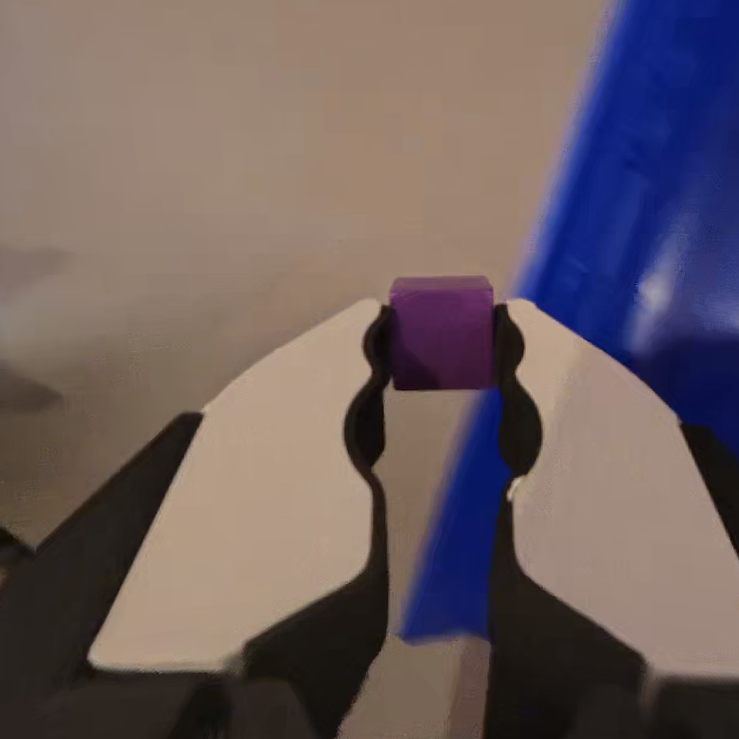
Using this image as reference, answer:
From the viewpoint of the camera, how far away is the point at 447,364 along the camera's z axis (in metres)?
0.13

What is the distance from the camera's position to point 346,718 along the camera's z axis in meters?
0.36

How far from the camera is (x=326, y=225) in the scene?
1.205 feet

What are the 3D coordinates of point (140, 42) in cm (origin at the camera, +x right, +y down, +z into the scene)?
(-15.1, -22.6, 46.0)

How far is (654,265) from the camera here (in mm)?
262

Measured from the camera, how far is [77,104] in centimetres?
49.9

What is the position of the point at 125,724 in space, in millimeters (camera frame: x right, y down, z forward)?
(-21, 31, 61)

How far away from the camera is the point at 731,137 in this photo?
0.25m

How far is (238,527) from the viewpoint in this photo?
3.13 inches

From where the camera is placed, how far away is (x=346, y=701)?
0.34m

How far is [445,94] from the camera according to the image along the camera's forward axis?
0.33 metres

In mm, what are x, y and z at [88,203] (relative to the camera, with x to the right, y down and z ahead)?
(-196, -121, 490)
